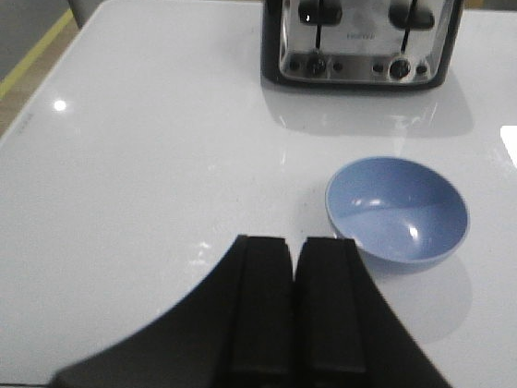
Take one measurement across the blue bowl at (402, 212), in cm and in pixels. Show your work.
Physical size ~ 13.2 cm
Edge pixels: (326, 199), (467, 221)
Size in pixels = sqrt((467 - 326)**2 + (221 - 199)**2) = 143 px
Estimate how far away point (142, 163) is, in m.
0.53
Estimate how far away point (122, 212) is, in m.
0.48
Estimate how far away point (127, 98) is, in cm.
62.1
